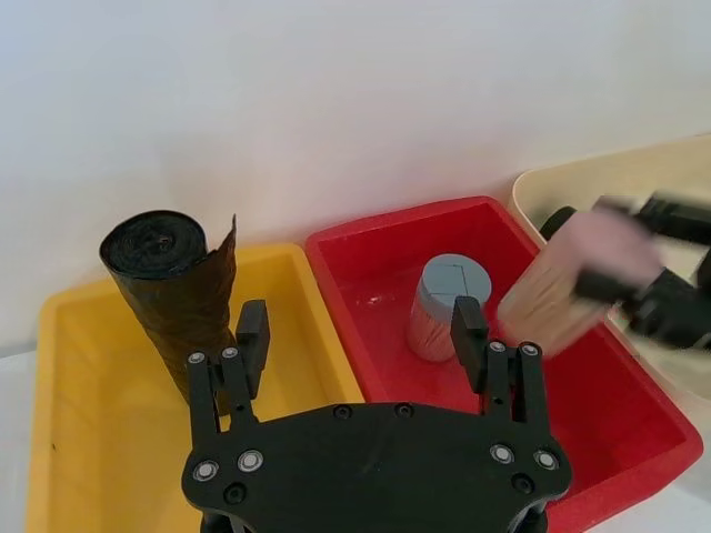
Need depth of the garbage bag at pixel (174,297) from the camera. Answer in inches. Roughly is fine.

8 in

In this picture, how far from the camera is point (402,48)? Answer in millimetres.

285 mm

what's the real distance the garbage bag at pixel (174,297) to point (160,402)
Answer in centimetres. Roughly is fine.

16 cm

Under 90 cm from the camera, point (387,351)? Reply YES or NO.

YES

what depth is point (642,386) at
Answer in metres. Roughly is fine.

0.29 m

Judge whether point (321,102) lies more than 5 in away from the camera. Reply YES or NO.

YES

